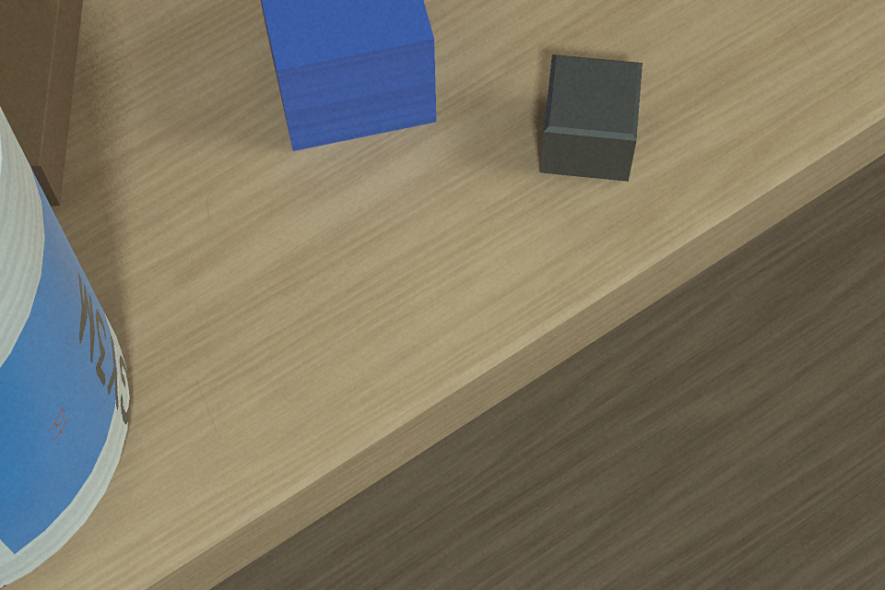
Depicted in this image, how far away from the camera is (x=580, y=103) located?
1.178 ft

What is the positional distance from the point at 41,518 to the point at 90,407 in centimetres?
2.5

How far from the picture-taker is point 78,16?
0.39 metres

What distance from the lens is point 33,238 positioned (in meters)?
0.27

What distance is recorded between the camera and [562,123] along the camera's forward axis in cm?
35.7

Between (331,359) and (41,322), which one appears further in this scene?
(331,359)

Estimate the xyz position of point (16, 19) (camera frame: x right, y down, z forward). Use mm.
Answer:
(-101, -65, 372)

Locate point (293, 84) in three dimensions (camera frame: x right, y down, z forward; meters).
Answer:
(-0.034, -0.047, 0.353)

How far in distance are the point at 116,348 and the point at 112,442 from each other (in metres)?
0.02

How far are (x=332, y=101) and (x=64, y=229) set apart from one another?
0.07 m

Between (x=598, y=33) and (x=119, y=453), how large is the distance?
0.516 feet

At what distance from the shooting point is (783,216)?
39.9 centimetres

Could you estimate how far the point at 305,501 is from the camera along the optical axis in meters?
0.35

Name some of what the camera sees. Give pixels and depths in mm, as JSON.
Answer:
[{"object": "block", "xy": [591, 117], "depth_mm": 357}]

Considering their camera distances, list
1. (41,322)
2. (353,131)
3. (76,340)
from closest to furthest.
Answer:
1. (41,322)
2. (76,340)
3. (353,131)

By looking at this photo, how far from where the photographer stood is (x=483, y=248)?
0.37 meters

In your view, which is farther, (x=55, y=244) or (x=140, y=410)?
(x=140, y=410)

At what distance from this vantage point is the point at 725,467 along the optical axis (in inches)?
50.74
